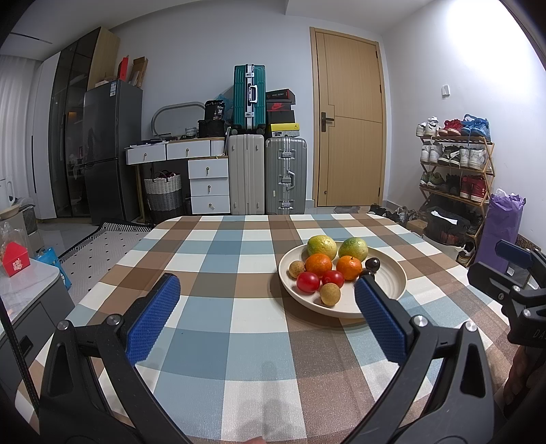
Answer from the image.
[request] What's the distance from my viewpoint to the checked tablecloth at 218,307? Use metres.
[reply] Roughly 0.25 m.
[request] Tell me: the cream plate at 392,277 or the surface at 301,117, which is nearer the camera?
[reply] The cream plate at 392,277.
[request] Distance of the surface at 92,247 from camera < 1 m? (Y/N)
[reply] N.
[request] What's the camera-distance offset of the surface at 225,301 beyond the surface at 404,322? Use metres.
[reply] Roughly 0.21 m.
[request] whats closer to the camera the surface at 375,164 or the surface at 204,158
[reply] The surface at 204,158.
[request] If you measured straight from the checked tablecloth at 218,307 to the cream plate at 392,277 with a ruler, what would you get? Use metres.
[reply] Roughly 0.27 m.
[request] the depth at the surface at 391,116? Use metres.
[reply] Roughly 2.12 m.
